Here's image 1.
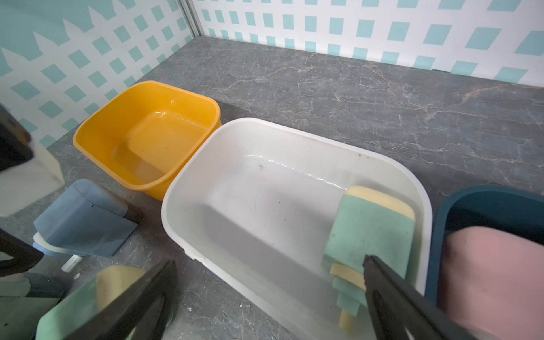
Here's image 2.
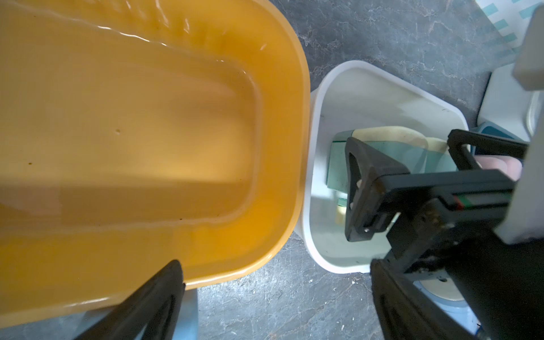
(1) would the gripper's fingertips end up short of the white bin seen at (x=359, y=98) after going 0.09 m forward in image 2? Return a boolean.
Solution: true
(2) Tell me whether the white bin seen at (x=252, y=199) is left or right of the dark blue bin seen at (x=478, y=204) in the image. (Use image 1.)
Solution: left
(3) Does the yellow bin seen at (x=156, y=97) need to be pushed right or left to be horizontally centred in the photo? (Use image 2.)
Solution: right
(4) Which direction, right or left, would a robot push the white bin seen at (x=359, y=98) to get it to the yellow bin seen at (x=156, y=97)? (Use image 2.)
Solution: left
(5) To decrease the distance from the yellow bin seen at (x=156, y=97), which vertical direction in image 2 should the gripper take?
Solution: up
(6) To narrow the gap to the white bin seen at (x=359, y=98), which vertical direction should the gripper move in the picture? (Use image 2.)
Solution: up
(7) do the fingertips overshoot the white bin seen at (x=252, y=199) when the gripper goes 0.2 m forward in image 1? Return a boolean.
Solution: true
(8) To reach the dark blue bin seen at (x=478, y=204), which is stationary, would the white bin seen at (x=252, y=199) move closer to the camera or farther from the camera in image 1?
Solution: closer
